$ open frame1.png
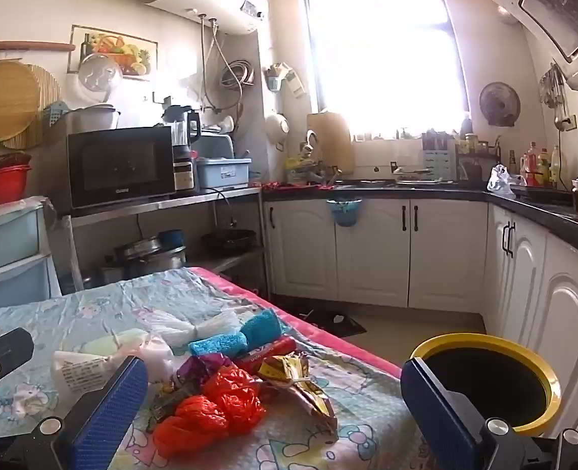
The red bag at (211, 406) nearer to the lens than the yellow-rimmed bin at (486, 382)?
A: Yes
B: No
A: Yes

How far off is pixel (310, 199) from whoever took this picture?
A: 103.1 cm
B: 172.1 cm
B: 172.1 cm

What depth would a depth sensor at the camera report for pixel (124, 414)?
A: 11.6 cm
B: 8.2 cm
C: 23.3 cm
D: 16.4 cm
B: 8.2 cm

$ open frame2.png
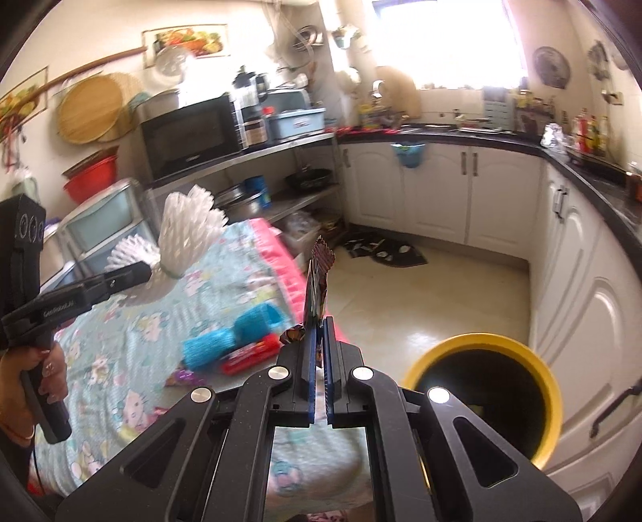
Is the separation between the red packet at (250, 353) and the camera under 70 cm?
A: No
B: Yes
B: Yes

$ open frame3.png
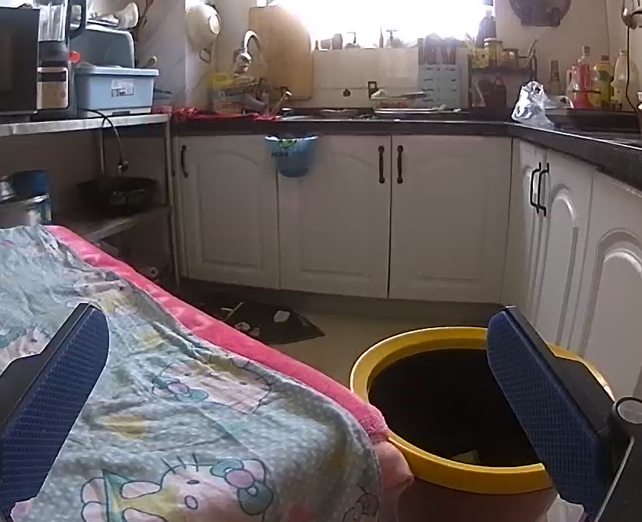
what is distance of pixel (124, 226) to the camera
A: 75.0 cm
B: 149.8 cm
B: 149.8 cm

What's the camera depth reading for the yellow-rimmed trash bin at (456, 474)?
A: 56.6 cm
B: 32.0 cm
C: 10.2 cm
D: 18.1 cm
B: 32.0 cm

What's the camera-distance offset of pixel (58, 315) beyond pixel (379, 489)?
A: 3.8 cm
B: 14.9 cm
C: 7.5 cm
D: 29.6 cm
B: 14.9 cm

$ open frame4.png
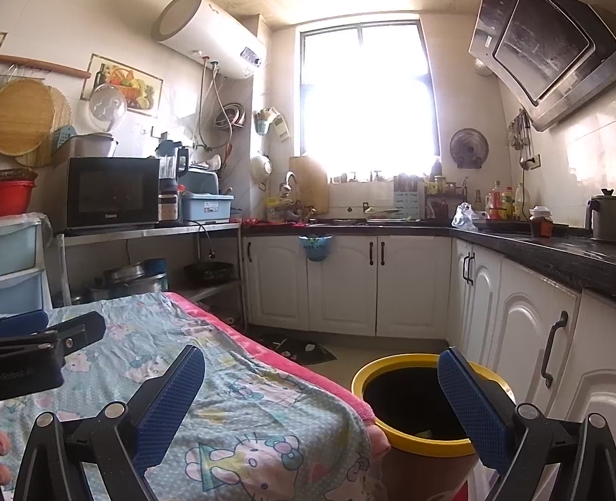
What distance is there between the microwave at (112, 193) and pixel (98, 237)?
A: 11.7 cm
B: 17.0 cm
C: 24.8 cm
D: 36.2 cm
B: 17.0 cm

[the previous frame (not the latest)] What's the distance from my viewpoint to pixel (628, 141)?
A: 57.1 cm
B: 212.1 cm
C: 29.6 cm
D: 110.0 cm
A: 57.1 cm

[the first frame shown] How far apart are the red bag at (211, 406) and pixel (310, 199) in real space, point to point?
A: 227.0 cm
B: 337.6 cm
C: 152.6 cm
C: 152.6 cm

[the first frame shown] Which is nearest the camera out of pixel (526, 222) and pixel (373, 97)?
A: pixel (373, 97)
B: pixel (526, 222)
B: pixel (526, 222)

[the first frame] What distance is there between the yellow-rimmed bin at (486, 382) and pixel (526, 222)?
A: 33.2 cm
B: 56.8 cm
B: 56.8 cm

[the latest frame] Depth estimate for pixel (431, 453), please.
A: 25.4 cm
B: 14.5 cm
A: 25.4 cm

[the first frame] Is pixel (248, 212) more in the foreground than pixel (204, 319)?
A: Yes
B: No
B: No

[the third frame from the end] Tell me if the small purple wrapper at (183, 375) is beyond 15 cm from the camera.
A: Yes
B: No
A: Yes

